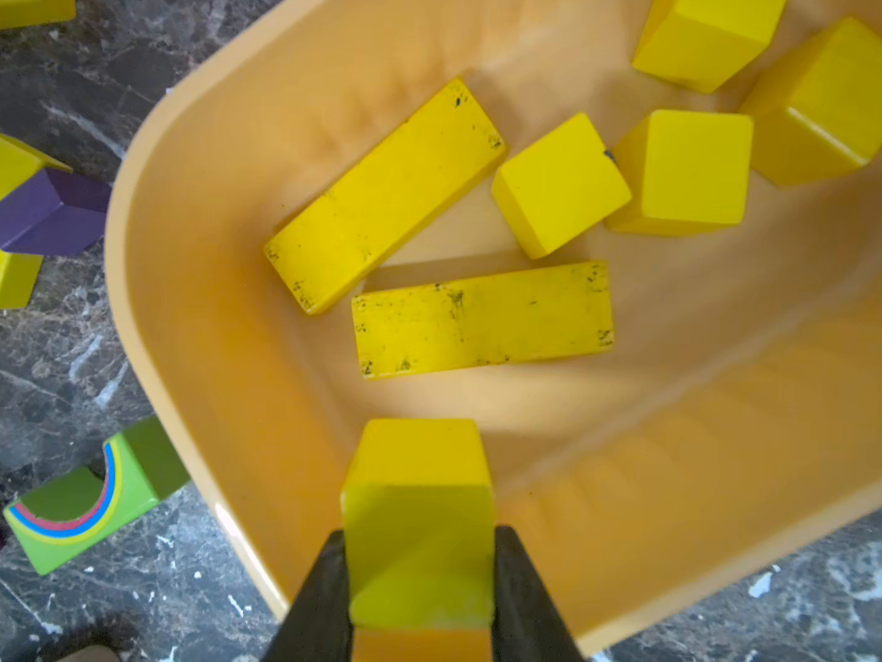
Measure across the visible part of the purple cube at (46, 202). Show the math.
Physical size ~ 3.4 cm
Opposite edges: (42, 254), (49, 167)
Size in the image = sqrt((49 - 42)**2 + (254 - 167)**2) = 87 px
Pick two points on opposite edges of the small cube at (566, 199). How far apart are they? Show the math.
Physical size ~ 2.9 cm
Opposite edges: (531, 145), (586, 230)
Size in the image = sqrt((586 - 531)**2 + (230 - 145)**2) = 101 px
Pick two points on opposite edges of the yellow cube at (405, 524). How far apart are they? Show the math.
Physical size ~ 2.9 cm
Opposite edges: (343, 524), (494, 524)
Size in the image = 494 - 343 = 151 px
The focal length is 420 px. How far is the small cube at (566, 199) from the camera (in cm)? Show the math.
Distance from the camera = focal length * physical size / size in the image = 420 * 2.9 / 101 = 12.1 cm
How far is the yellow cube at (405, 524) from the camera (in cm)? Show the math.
Distance from the camera = focal length * physical size / size in the image = 420 * 2.9 / 151 = 8.1 cm
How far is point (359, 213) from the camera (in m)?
0.147
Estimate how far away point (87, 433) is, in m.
0.182
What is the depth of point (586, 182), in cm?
12.6
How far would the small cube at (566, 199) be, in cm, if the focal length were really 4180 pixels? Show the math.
Distance from the camera = focal length * physical size / size in the image = 4180 * 2.9 / 101 = 120.0 cm
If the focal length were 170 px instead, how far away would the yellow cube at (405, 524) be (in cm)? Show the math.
Distance from the camera = focal length * physical size / size in the image = 170 * 2.9 / 151 = 3.3 cm
